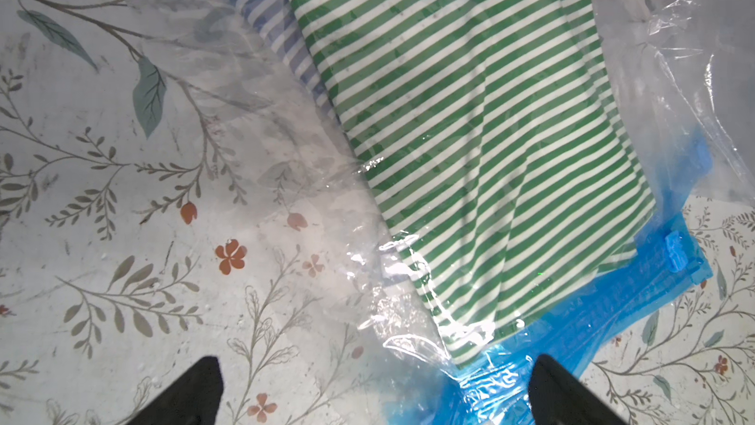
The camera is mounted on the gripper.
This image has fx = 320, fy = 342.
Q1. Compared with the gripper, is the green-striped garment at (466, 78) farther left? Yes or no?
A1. no

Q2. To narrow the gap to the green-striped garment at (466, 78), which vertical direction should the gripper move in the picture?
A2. up

